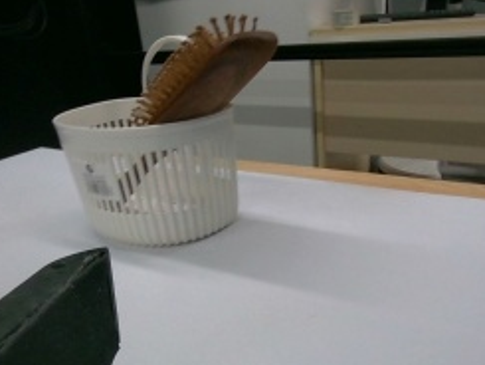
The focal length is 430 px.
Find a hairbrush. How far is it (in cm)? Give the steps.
Location: (218, 58)
Edge pixels: (175, 52), (228, 100)
Apparent size = √((228 - 175)² + (100 - 52)²) = 72 px
Real size ≈ 5.1 cm
Depth = focal length × real size / apparent size = 430 × 5.1 / 72 = 30.5 cm
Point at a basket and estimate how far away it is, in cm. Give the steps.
Location: (151, 171)
Edge pixels: (72, 172), (234, 172)
Apparent size = 234 - 72 = 162 px
Real size ≈ 13.2 cm
Depth = focal length × real size / apparent size = 430 × 13.2 / 162 = 35.0 cm
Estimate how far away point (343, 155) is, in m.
1.62
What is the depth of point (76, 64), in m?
1.52
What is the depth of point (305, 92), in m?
1.51
